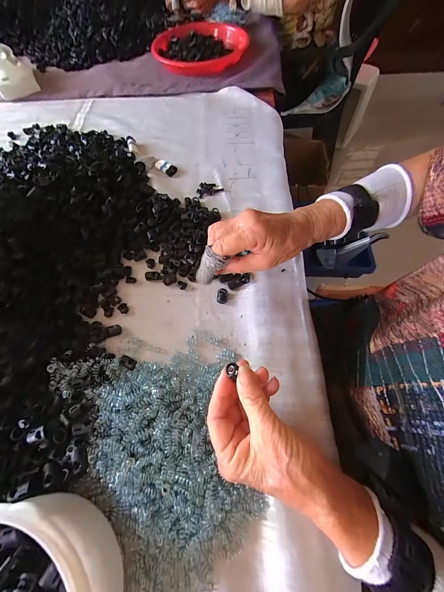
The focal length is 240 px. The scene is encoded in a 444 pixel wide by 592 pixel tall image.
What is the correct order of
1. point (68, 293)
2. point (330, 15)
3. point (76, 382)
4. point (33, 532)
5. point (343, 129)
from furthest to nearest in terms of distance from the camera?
1. point (343, 129)
2. point (330, 15)
3. point (68, 293)
4. point (76, 382)
5. point (33, 532)

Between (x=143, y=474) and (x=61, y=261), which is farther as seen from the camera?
(x=61, y=261)

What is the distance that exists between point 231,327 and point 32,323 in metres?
0.238

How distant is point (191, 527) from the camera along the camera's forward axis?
8.55 inches

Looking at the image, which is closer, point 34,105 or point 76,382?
point 76,382

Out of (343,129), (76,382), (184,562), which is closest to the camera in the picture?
(184,562)

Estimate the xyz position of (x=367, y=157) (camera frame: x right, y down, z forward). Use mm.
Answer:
(764, -726, 1264)

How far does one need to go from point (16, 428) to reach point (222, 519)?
0.685 ft

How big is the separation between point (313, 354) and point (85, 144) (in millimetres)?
556

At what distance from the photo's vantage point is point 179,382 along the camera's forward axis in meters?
0.280

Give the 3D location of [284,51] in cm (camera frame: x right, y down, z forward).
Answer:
(15.8, -61.9, 61.0)

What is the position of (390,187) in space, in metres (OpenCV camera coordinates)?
(0.188, -0.122, 0.270)

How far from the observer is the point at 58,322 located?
30.2cm

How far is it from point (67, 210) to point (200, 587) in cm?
45.0

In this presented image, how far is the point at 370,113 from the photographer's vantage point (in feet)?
3.792

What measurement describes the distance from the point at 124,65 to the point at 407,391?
0.881 meters

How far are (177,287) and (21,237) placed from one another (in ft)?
0.677

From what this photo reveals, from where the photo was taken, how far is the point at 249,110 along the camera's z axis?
0.493m

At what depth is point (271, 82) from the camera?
52.6 cm

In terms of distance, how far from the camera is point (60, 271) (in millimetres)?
329

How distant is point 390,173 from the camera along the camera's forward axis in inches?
11.04

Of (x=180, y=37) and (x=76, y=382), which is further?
(x=180, y=37)

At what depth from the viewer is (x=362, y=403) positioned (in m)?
0.300
